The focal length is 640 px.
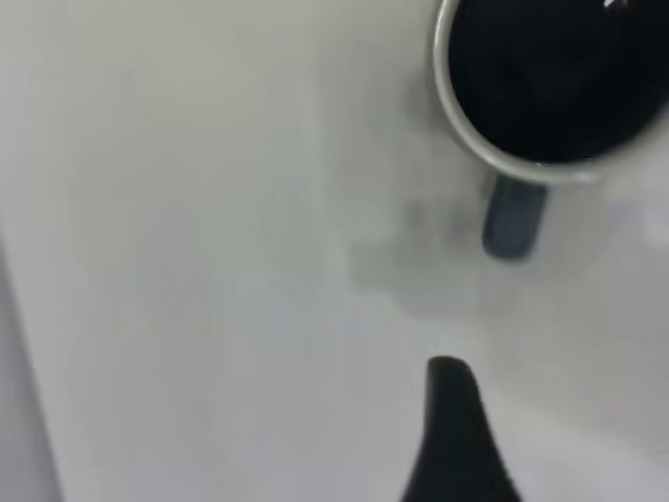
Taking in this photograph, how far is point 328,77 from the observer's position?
31.4 centimetres

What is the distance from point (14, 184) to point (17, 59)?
70mm

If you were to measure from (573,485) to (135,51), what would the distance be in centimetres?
32.2

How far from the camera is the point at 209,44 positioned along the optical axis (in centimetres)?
32.4

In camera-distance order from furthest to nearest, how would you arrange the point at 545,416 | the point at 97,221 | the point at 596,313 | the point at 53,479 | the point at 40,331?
the point at 53,479 → the point at 40,331 → the point at 97,221 → the point at 545,416 → the point at 596,313

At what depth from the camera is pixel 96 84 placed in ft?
1.131

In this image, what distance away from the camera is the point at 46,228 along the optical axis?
37.6 centimetres

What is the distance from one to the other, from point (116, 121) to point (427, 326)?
199mm

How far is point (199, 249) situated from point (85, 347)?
10.3cm

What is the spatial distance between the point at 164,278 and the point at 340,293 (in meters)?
0.103

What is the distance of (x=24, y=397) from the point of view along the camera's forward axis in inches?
16.22

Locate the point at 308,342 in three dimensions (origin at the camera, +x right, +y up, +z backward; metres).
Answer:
(-0.018, -0.047, -0.355)

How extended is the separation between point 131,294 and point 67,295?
0.042 meters

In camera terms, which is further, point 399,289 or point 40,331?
point 40,331

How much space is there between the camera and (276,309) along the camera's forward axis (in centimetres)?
35.4

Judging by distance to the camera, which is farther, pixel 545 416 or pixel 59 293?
pixel 59 293

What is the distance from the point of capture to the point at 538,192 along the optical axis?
26.5cm

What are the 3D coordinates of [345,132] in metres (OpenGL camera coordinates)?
(0.002, 0.063, -0.318)

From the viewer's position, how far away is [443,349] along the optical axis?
13.27 inches

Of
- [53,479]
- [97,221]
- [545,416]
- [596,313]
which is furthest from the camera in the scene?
[53,479]

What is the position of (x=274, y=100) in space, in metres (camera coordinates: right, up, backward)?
(-0.034, 0.080, -0.324)

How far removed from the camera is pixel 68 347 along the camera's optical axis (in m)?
0.394

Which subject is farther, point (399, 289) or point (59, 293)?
point (59, 293)
